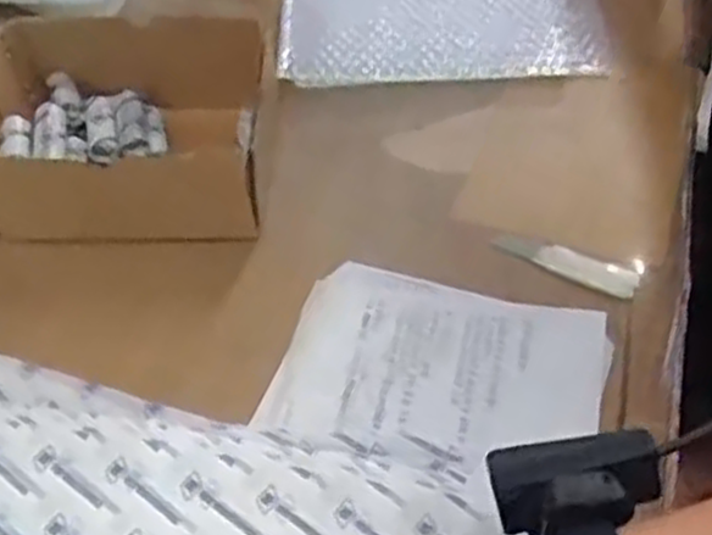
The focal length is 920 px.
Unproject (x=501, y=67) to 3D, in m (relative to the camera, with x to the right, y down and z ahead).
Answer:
(0.125, -0.170, 0.792)

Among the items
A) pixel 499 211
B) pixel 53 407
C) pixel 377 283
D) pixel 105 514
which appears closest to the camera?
pixel 105 514

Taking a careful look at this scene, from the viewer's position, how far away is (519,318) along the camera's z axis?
64.0 centimetres

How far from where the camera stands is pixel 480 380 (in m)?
0.614

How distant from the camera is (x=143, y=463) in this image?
0.550m

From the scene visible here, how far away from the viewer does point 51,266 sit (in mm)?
706

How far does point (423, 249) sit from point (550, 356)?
0.138 meters

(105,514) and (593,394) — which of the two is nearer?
(105,514)

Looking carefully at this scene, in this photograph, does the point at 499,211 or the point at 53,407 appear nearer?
the point at 53,407

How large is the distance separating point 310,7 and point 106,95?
0.206 metres

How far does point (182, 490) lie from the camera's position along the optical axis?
53.8cm

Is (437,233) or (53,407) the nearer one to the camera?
(53,407)

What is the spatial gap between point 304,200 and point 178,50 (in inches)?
6.24

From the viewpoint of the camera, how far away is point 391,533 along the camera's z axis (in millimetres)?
516

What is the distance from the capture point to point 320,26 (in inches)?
32.91

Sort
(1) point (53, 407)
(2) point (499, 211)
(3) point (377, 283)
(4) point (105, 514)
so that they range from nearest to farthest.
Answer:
1. (4) point (105, 514)
2. (1) point (53, 407)
3. (3) point (377, 283)
4. (2) point (499, 211)

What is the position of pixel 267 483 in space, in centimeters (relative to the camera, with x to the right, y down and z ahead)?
(-5.1, 12.6, 53.7)

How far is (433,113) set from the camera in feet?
2.499

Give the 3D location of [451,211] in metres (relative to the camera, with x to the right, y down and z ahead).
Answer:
(0.076, -0.044, 0.729)

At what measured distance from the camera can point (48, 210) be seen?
0.680 metres

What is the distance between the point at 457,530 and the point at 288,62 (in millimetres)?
439

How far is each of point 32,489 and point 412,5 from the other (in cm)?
51.6

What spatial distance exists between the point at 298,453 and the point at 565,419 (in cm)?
18.2
